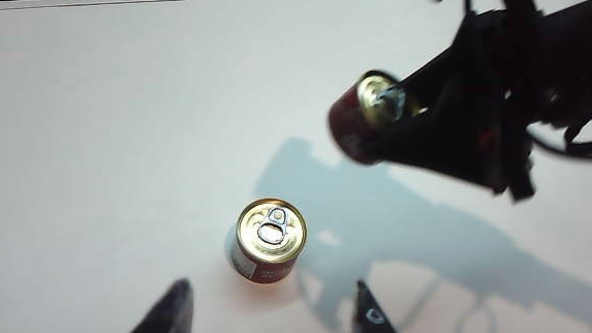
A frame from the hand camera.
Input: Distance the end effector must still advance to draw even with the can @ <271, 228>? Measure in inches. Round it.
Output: 8 inches
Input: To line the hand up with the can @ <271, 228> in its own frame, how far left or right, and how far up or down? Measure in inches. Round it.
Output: left 1 inch, then down 7 inches
